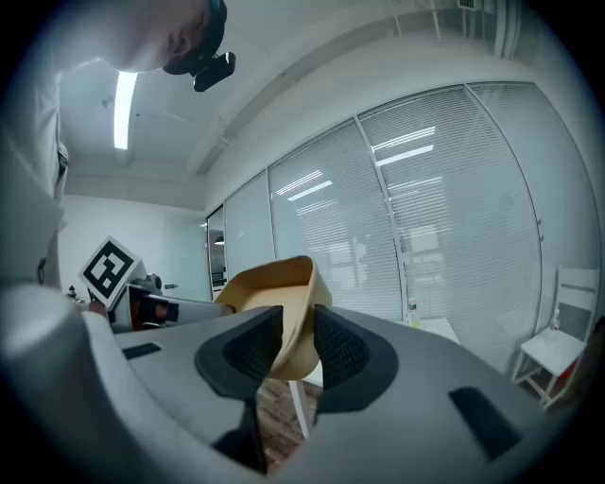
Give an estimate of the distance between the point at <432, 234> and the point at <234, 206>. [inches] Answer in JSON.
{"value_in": 86.1}
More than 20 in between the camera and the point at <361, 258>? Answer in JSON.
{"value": true}
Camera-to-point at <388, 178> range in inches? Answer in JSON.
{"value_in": 33.3}
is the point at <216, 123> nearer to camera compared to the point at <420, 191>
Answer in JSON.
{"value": false}
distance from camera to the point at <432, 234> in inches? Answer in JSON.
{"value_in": 27.2}
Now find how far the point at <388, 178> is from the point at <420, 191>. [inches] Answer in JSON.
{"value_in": 9.0}
